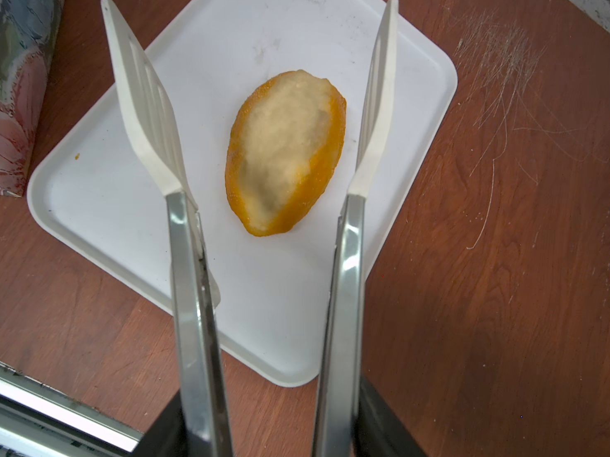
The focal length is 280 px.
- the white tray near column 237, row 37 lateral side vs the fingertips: left
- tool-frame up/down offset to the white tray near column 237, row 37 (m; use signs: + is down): -0.128
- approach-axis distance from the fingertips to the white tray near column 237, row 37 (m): 0.265
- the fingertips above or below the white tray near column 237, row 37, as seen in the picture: below
